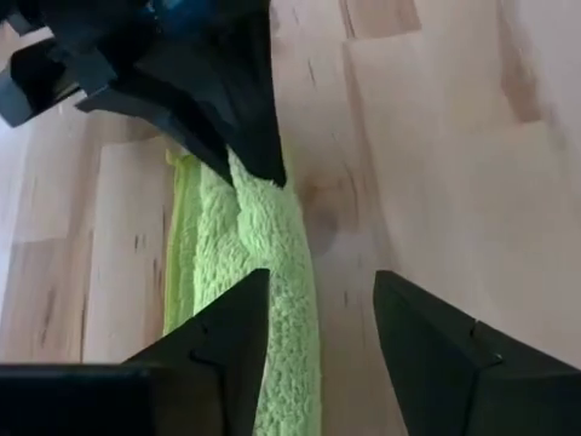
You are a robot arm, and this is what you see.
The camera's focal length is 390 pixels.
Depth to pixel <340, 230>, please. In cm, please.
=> 16.9 centimeters, roughly.
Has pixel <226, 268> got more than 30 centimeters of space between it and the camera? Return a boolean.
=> False
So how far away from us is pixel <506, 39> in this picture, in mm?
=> Maybe 189 millimeters.
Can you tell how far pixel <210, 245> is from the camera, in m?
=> It's roughly 0.160 meters from the lens.
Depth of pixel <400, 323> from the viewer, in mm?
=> Looks like 87 millimeters.
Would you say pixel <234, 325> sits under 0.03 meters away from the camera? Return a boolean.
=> False
